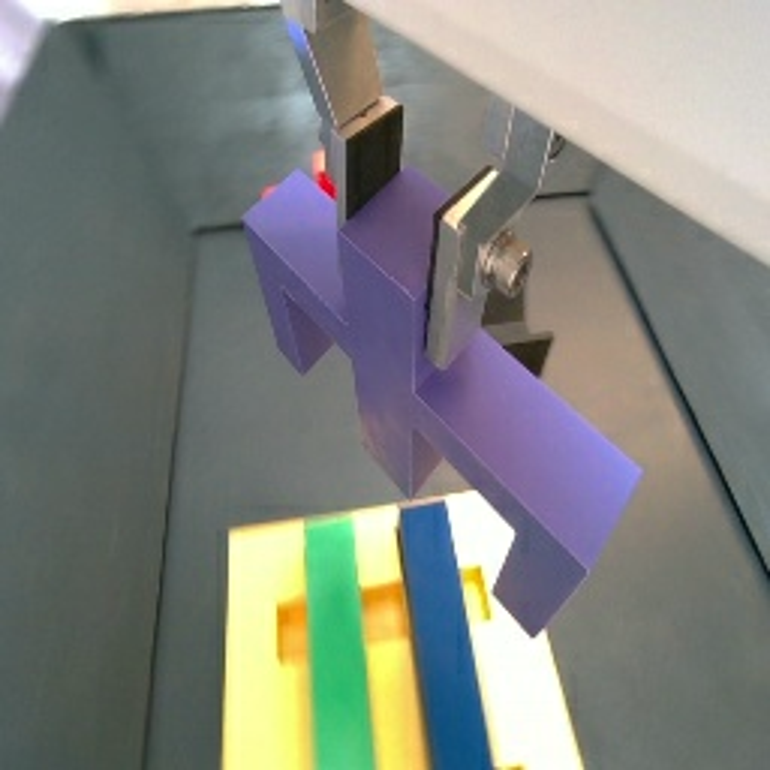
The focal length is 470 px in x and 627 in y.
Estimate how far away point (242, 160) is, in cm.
61.2
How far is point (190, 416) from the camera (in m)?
0.490
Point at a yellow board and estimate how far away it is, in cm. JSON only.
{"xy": [266, 678], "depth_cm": 32.6}
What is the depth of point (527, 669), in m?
0.332
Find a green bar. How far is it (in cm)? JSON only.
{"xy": [350, 648], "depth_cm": 30.8}
